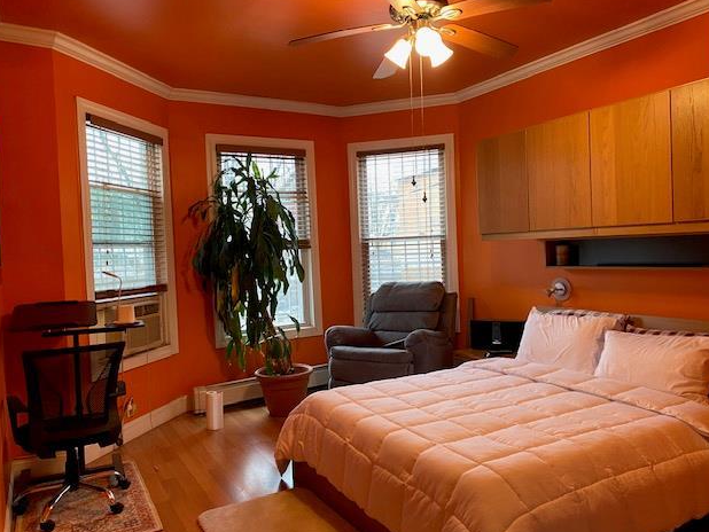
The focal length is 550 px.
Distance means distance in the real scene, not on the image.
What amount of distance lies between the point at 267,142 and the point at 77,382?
286 centimetres

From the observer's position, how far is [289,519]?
2.83 m

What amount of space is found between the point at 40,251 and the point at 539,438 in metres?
3.07

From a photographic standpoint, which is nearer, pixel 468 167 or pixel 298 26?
pixel 298 26

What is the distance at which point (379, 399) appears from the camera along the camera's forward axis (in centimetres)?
294

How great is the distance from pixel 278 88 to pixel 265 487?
10.5 ft

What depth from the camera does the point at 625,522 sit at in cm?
208

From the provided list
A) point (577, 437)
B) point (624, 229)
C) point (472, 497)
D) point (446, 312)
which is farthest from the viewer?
point (446, 312)

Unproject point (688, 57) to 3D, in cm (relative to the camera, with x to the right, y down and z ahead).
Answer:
(204, -127, 334)

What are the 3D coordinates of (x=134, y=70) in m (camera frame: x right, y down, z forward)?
(-1.65, -1.47, 4.10)

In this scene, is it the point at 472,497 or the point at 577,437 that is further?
the point at 577,437

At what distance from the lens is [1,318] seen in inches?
127

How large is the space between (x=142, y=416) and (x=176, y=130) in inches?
92.9

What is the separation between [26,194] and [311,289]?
261 centimetres

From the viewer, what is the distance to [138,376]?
4.15 meters

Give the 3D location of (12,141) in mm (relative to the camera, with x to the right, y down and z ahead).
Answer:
(-2105, -765, 3356)

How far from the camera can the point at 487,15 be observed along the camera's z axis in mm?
3381

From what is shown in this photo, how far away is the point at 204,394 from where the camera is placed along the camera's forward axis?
15.1 feet

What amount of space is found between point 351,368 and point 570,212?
81.8 inches

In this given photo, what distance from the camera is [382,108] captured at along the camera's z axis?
5.27m

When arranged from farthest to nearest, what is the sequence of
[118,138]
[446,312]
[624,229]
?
[446,312] → [118,138] → [624,229]

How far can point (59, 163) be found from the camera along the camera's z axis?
11.4 ft

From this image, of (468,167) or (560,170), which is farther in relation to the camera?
(468,167)
